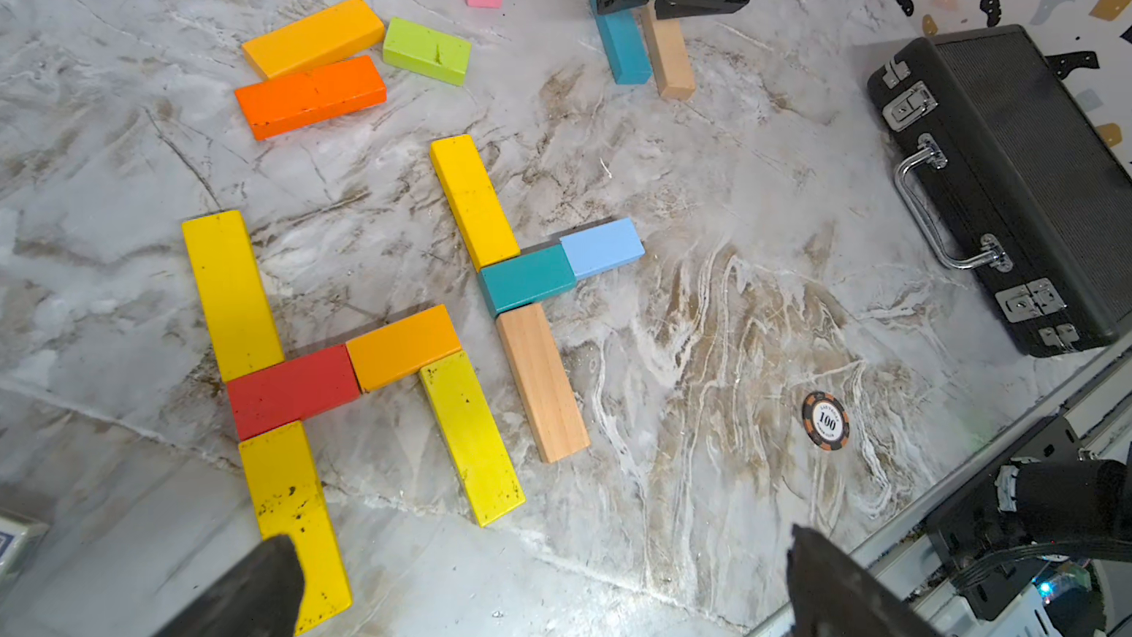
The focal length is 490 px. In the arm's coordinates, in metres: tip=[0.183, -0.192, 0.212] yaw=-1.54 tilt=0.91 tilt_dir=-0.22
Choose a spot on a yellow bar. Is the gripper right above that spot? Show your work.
Yellow bar: at (474, 200)
Spot straight below the gripper: (430, 520)
Error right in the picture ~ 0.012 m
Error up in the picture ~ 0.183 m
Picture right, in the arm's axes = (cos(yaw), sin(yaw)) = (cos(-1.54), sin(-1.54)) = (0.031, -1.000)
Picture up, in the arm's axes = (-sin(yaw), cos(yaw)) = (1.000, 0.031)
Move = error right * picture right + error up * picture up = 0.012 * (0.031, -1.000) + 0.183 * (1.000, 0.031) = (0.183, -0.006) m
New position = tip + move = (0.183, -0.192) + (0.183, -0.006) = (0.366, -0.198) m
Length of the move = sqrt(0.183**2 + (-0.006)**2) = 0.183 m
Lined up (within 0.02 m)? 0.183 >= 0.02, so no
